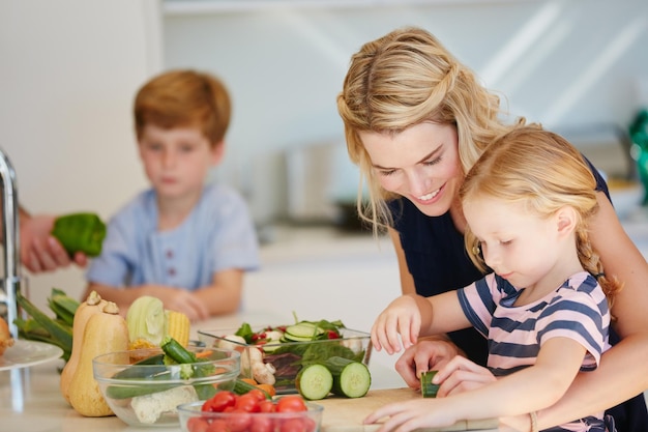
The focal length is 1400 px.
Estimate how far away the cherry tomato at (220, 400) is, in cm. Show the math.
Edges: (202, 411), (235, 394)
Real size ≈ 4.3 cm
Size in pixels = √((235 − 202)² + (411 − 394)²) = 37 px
Depth = focal length × real size ÷ size in pixels = 1400 × 4.3 ÷ 37 = 162.7 cm
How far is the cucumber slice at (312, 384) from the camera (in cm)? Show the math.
Edges: (295, 381), (333, 381)
Real size ≈ 5.0 cm
Size in pixels = 333 − 295 = 38 px
Depth = focal length × real size ÷ size in pixels = 1400 × 5.0 ÷ 38 = 184.2 cm
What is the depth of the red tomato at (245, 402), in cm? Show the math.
Edges: (235, 403), (259, 403)
Real size ≈ 2.8 cm
Size in pixels = 259 − 235 = 24 px
Depth = focal length × real size ÷ size in pixels = 1400 × 2.8 ÷ 24 = 163.3 cm
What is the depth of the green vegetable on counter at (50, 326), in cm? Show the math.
Edges: (63, 291), (63, 359)
Real size ≈ 10.8 cm
Size in pixels = 359 − 291 = 68 px
Depth = focal length × real size ÷ size in pixels = 1400 × 10.8 ÷ 68 = 222.4 cm
